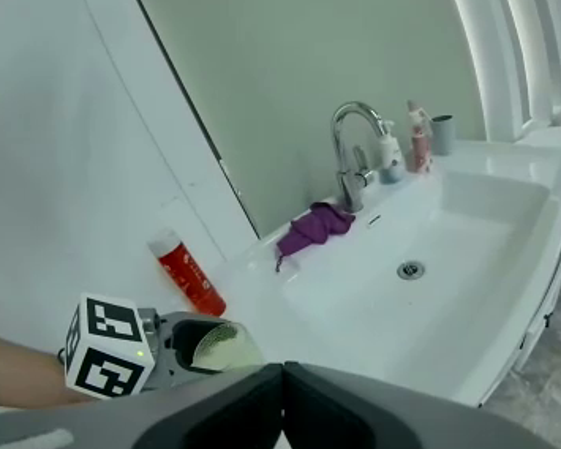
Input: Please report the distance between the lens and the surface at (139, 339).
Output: 19 centimetres
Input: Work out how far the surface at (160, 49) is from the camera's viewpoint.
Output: 40 centimetres
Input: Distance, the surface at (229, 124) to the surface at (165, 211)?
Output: 30 centimetres
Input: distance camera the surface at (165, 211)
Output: 48 centimetres
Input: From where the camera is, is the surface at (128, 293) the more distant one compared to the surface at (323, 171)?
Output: no
